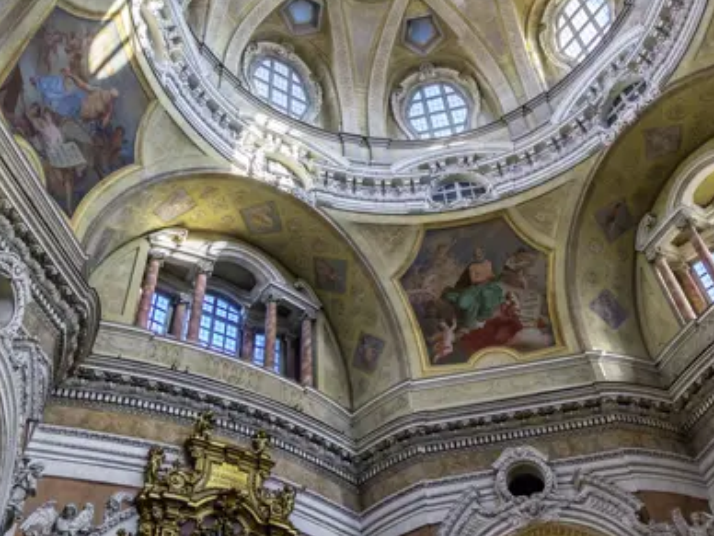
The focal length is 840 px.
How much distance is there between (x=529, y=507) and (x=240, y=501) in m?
4.78

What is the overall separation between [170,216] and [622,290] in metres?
9.58

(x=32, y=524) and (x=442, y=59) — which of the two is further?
(x=442, y=59)

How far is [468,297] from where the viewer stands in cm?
1800

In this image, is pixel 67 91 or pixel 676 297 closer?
pixel 67 91

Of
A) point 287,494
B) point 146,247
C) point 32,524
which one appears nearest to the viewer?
point 32,524

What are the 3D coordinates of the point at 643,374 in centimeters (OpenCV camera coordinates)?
(552, 202, 1650)

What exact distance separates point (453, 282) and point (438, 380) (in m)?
2.30

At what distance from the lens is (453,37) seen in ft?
73.0

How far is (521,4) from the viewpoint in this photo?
2179cm

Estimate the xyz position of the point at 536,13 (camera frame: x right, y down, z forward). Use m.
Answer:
(4.77, -6.75, 21.78)

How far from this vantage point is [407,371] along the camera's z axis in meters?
17.3

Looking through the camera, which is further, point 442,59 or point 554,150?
point 442,59

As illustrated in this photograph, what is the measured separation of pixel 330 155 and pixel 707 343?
29.6 feet

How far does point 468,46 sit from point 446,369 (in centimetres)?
931

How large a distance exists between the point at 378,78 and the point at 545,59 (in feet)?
14.4

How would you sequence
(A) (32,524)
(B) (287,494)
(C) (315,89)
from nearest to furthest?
(A) (32,524)
(B) (287,494)
(C) (315,89)

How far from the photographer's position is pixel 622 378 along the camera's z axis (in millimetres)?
16168

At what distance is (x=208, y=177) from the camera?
16.9 meters

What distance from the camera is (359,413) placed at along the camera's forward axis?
57.0 feet

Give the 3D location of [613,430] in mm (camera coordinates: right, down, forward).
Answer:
(4611, 2862, 15484)

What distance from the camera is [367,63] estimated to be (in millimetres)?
21888

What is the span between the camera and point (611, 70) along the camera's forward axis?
58.2 feet
